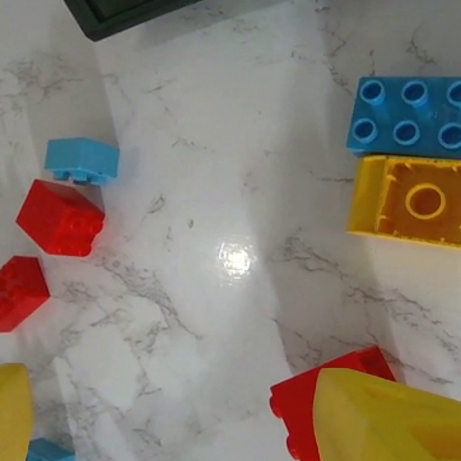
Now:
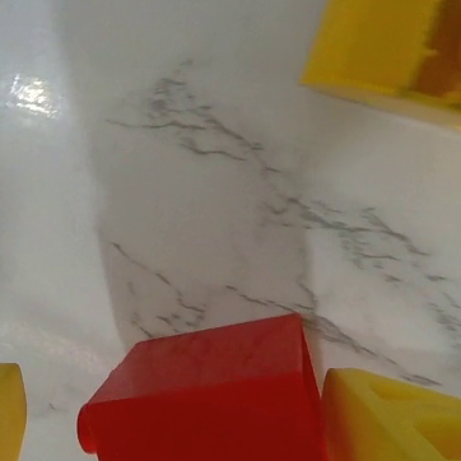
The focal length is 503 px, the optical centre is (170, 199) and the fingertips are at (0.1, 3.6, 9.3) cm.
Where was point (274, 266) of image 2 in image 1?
[353, 323]
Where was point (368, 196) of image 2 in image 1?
[392, 283]
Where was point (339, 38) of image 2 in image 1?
[353, 213]
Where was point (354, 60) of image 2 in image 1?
[357, 222]
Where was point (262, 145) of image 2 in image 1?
[338, 263]
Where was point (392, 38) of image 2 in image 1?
[368, 212]
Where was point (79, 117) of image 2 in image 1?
[253, 259]
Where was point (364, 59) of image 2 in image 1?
[360, 221]
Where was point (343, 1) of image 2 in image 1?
[354, 197]
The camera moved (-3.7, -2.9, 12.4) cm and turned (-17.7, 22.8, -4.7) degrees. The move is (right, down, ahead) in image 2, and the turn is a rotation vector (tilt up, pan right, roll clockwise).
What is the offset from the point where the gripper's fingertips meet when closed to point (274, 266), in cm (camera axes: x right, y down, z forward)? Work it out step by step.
In image 1: (353, 323)
Lens distortion: small
Corrected for the turn = (353, 323) rotated by (17.7, -22.8, 4.7) degrees = (138, 166)
Parallax in x = 138 - 274 = -136 px
Pixels from centre = 138 - 170 = -32 px
Depth = (focal length * move right - pixels from centre * move ahead) / parallax = (503 * (-3.7) - (-32) * 12.4) / (-136) = (-1861.1 - (-396.8)) / (-136) = -1464.3 / (-136) = 10.8 cm
Right of the camera = (x - centre x) * depth / focal length = (274 - 170) * 10.8 / 503 = 2.2 cm
Down from the camera = (y - centre y) * depth / focal length = (266 - 199) * 10.8 / 503 = 1.4 cm
Offset = (right, down, depth) - fingertips = (2.2, 1.4, 10.8) - (0.1, 3.6, 9.3) = (2.1, -2.2, 1.5) cm
Is that point where the fingertips would close? no
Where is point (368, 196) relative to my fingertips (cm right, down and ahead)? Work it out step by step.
In image 1: (392, 283)
Lens distortion: small
Corrected for the turn = (392, 283) rotated by (17.7, -22.8, 4.7) degrees = (176, 133)
Parallax in x = 176 - 368 = -192 px
Pixels from centre = 176 - 170 = 6 px
Depth = (focal length * move right - pixels from centre * move ahead) / parallax = (503 * (-3.7) - 6 * 12.4) / (-192) = (-1861.1 - 74.4) / (-192) = -1935.5 / (-192) = 10.1 cm
Right of the camera = (x - centre x) * depth / focal length = (368 - 170) * 10.1 / 503 = 4.0 cm
Down from the camera = (y - centre y) * depth / focal length = (196 - 199) * 10.1 / 503 = -0.1 cm
Offset = (right, down, depth) - fingertips = (4.0, -0.1, 10.1) - (0.1, 3.6, 9.3) = (3.9, -3.7, 0.8) cm
Is that point where the fingertips would close? no
